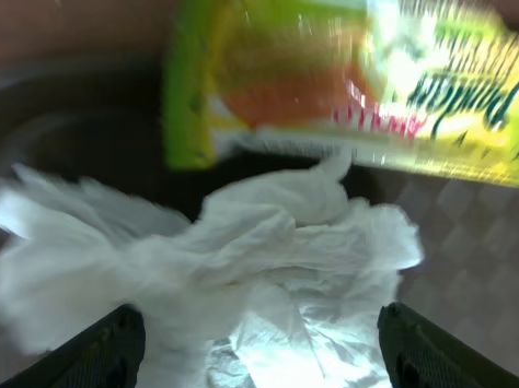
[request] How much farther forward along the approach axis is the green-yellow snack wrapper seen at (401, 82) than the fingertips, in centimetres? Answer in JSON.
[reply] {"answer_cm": 4.4}
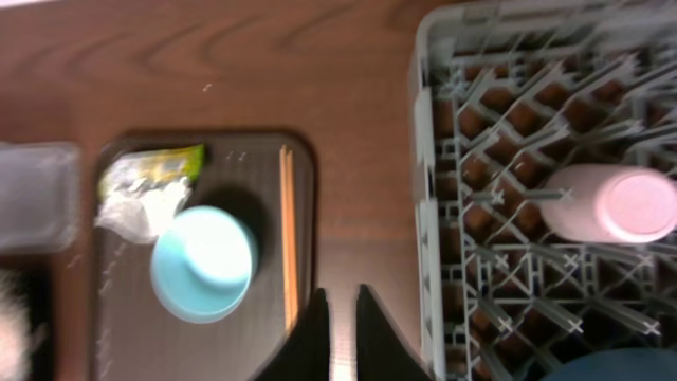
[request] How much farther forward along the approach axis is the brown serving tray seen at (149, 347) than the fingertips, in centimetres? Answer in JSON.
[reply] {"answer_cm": 23.8}
